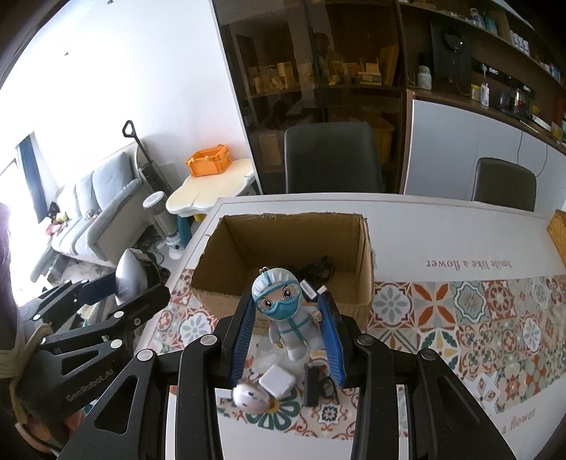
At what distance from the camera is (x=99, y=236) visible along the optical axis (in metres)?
1.199

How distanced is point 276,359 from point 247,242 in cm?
21.2

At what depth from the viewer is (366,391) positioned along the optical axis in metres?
0.050

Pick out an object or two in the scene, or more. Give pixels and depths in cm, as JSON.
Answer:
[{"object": "box", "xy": [283, 241], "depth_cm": 37.1}]

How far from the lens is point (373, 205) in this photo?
0.545 m

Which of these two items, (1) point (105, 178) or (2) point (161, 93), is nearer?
(2) point (161, 93)

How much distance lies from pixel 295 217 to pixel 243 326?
0.254 metres

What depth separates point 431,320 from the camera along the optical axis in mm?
310

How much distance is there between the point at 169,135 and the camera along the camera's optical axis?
1459mm

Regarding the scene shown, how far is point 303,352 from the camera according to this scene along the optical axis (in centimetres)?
11.3

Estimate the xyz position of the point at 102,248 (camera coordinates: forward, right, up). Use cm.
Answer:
(124.7, -142.7, -3.4)

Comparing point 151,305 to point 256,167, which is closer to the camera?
point 151,305

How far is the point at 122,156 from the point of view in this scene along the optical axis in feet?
4.803

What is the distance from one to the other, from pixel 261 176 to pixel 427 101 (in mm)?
1003

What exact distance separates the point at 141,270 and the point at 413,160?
3.606ft

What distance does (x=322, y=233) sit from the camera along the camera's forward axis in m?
0.340

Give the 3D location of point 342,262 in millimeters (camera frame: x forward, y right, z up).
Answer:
(383, 101, -33)

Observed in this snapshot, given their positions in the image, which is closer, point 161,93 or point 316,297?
point 316,297
